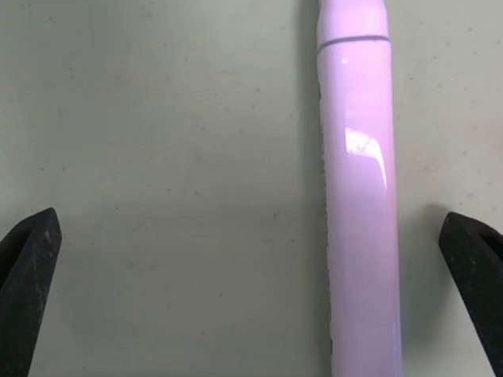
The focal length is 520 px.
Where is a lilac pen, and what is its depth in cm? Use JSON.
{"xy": [356, 83], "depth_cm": 11.4}
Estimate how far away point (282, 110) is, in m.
0.130
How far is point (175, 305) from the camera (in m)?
0.133
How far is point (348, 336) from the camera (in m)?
0.118
